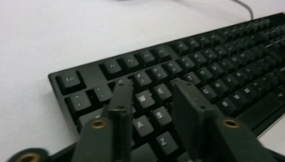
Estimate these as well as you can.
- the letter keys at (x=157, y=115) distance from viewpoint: 14.5 centimeters
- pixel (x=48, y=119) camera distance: 13.4 centimeters
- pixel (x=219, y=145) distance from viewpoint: 6.3 centimeters
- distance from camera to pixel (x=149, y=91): 16.1 centimeters
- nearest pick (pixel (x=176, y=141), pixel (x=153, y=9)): pixel (x=176, y=141)
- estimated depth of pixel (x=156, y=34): 23.6 centimeters
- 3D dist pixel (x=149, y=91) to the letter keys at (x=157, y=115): 2.5 centimeters
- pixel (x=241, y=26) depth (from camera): 27.0 centimeters
